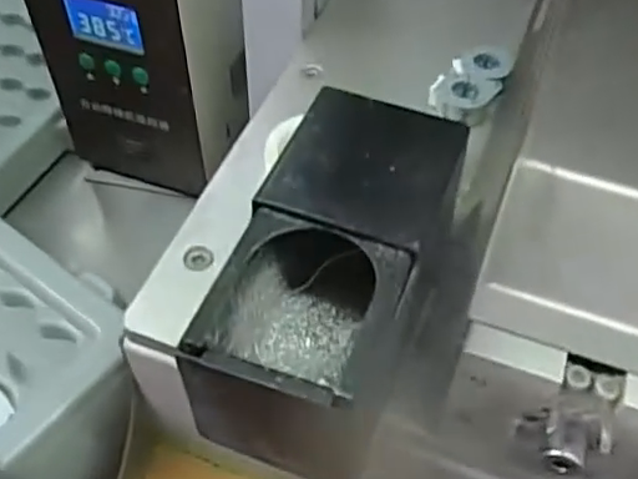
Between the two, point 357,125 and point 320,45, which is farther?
point 320,45

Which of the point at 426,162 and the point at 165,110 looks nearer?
the point at 426,162

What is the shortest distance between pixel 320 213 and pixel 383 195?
0.067 feet

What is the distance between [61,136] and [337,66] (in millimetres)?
288

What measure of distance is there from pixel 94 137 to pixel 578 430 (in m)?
0.428

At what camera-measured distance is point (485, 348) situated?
196 millimetres

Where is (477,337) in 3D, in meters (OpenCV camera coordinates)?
(0.044, 0.027, 0.199)

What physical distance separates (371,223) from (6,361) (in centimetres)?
20.4

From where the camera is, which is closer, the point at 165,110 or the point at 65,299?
the point at 65,299

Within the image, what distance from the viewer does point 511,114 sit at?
289 millimetres

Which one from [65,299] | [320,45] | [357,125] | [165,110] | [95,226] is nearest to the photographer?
[357,125]

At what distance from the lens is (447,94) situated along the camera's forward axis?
335 millimetres

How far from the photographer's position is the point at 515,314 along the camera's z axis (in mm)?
205

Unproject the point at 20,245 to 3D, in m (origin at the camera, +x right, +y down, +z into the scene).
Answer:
(-0.146, 0.003, 0.354)

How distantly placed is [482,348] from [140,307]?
0.448 feet

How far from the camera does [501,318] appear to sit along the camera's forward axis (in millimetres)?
204

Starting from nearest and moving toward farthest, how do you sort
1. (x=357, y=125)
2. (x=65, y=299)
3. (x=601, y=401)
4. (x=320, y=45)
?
1. (x=601, y=401)
2. (x=357, y=125)
3. (x=65, y=299)
4. (x=320, y=45)

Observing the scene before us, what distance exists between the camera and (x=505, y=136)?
29.1cm

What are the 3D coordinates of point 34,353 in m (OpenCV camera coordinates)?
(-0.131, 0.053, 0.333)

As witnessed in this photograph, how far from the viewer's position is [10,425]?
303 millimetres

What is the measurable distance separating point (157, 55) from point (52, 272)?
0.537 ft

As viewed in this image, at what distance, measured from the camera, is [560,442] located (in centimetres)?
20.1

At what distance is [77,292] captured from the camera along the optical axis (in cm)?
33.9
